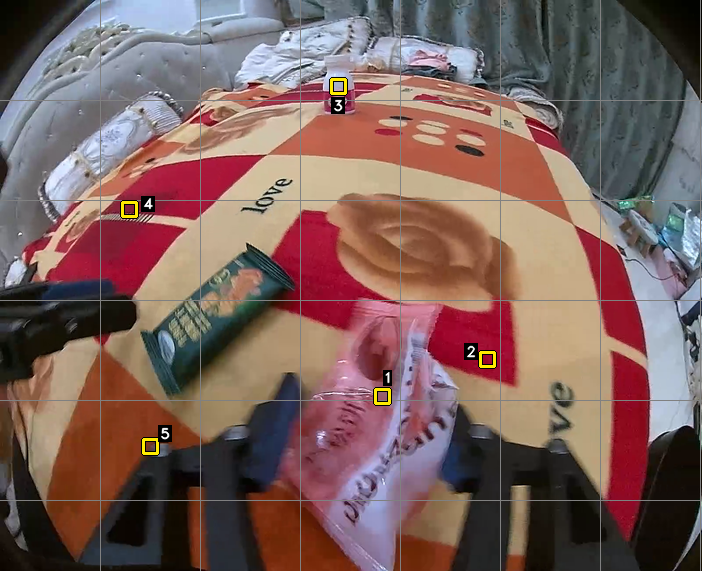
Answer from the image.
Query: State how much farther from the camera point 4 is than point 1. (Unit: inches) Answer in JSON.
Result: {"value_in": 5.7}
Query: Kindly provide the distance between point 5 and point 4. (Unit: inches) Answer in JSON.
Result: {"value_in": 11.7}
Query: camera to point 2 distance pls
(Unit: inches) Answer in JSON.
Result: {"value_in": 4.9}
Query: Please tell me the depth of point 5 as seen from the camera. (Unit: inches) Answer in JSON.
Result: {"value_in": 4.0}
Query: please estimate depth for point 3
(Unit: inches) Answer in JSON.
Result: {"value_in": 11.8}
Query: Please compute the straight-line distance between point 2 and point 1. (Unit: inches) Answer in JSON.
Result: {"value_in": 2.7}
